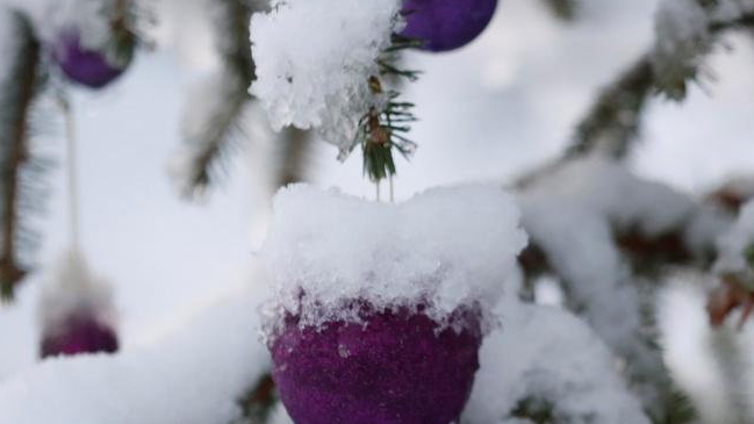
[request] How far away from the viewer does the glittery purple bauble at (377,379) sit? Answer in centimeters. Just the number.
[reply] 51.1
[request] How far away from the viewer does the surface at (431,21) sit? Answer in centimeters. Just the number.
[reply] 58.7
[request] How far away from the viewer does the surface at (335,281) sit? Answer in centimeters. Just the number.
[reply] 51.5
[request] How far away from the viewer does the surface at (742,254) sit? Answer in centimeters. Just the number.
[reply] 64.4
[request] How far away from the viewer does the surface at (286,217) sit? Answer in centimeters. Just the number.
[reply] 52.8
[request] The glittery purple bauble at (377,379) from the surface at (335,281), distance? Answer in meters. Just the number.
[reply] 0.031
